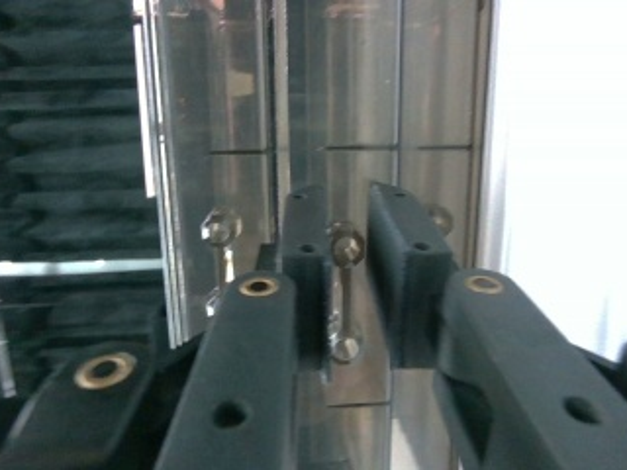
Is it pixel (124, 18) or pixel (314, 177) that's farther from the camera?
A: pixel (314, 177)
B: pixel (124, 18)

B

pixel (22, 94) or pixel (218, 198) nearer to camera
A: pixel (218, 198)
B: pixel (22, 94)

A

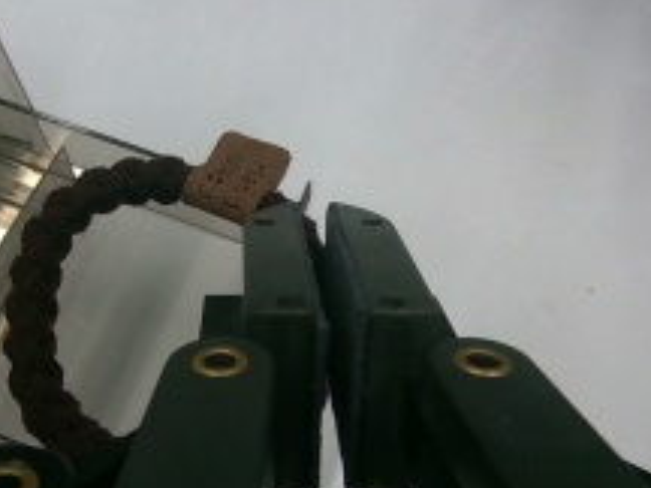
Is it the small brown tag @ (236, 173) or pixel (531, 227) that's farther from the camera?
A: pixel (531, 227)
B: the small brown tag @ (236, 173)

A

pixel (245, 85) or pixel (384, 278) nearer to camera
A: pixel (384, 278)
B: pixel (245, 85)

A

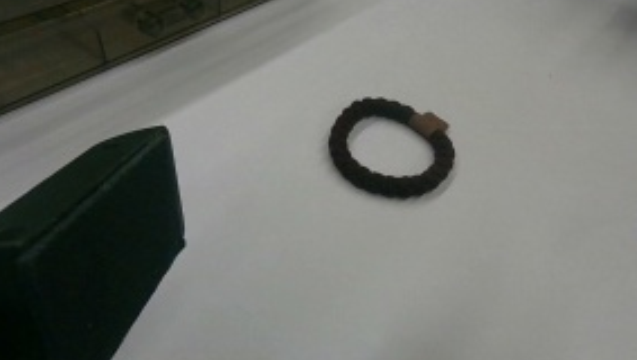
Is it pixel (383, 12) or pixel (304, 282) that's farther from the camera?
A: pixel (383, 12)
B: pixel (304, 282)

A

